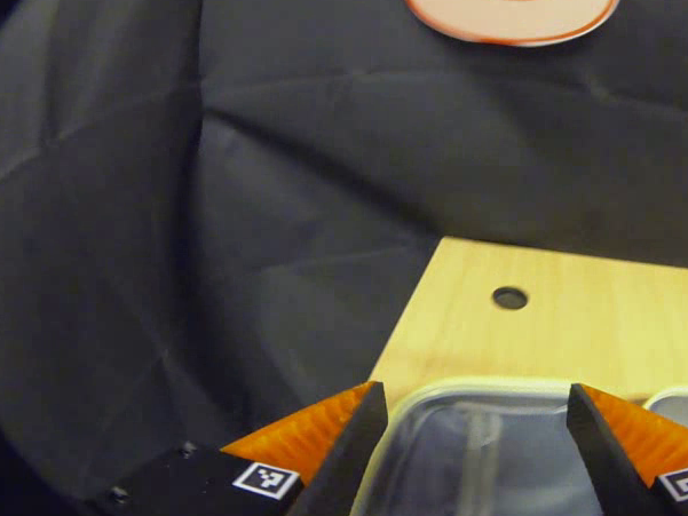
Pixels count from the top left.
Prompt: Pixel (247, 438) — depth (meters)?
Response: 0.110 meters

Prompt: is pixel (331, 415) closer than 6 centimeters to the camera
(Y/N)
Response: N

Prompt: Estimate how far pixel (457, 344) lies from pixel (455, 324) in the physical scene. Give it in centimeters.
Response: 3.9 centimeters

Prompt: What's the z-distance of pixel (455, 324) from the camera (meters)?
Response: 0.450 meters

